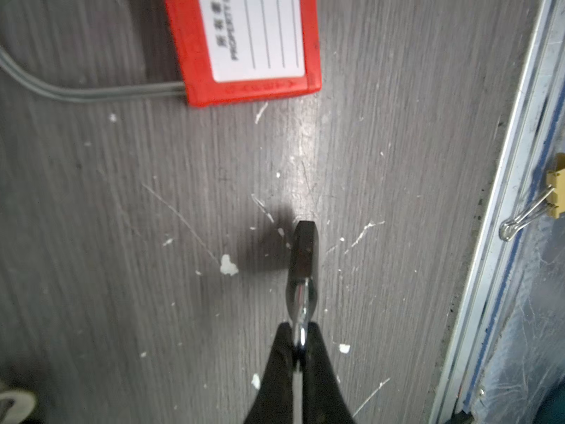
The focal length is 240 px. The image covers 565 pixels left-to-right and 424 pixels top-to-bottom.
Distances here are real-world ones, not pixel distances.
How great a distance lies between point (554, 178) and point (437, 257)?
12.4 cm

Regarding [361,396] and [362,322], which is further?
[361,396]

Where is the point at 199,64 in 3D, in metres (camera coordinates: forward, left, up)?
(0.068, 0.024, 0.040)

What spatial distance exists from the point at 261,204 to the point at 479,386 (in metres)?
0.350

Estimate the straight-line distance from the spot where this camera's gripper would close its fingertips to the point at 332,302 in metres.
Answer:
0.056

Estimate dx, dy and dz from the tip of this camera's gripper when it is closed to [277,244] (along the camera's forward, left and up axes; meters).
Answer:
(0.022, 0.007, 0.033)

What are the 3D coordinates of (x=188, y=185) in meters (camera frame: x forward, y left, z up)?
(0.095, 0.037, 0.010)

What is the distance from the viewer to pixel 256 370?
13.7cm

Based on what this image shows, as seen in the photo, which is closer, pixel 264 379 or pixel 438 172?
pixel 264 379

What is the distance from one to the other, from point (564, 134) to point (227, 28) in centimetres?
28.9

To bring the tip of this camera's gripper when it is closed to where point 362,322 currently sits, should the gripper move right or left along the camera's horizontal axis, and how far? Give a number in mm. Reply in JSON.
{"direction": "right", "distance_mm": 50}

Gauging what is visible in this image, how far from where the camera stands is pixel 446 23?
0.385 ft

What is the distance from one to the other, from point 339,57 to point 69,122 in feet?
0.337

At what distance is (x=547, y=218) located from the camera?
0.733ft

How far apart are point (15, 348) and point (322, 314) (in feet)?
0.427

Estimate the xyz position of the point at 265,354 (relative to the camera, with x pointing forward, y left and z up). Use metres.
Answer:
(0.136, 0.009, -0.074)

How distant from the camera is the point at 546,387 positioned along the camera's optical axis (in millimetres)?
420

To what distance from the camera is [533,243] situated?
0.739ft

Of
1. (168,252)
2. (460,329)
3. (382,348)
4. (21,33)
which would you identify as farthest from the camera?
(460,329)

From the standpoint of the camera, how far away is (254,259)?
11.6 cm

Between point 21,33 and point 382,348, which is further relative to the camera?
point 382,348

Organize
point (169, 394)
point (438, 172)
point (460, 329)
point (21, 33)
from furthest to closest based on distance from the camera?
point (460, 329) > point (438, 172) > point (169, 394) > point (21, 33)

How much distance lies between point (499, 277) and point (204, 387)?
26.9 centimetres

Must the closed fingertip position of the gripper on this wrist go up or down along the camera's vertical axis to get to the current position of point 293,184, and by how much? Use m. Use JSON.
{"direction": "up", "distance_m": 0.060}

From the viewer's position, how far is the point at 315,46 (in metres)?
0.077

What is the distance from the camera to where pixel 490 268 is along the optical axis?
21.1 centimetres

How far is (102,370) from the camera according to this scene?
105 millimetres
